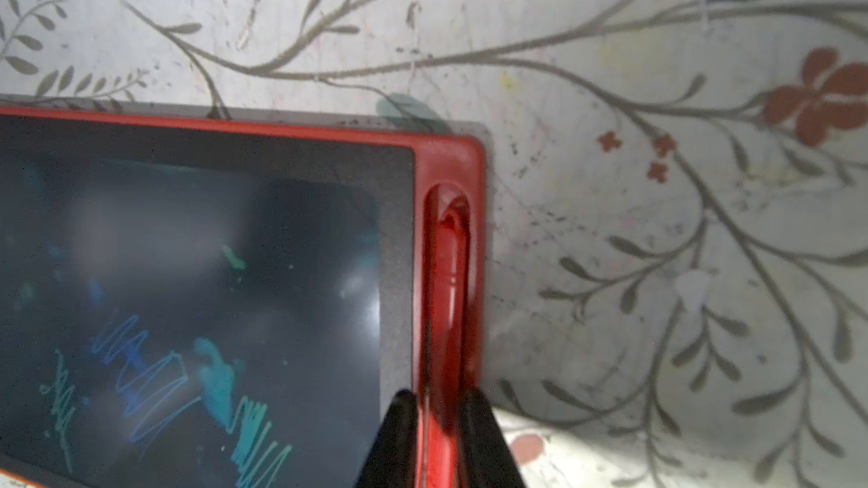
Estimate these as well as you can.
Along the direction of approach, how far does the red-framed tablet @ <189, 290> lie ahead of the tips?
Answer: Still 2.7 centimeters.
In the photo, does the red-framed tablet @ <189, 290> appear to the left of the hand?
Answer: Yes
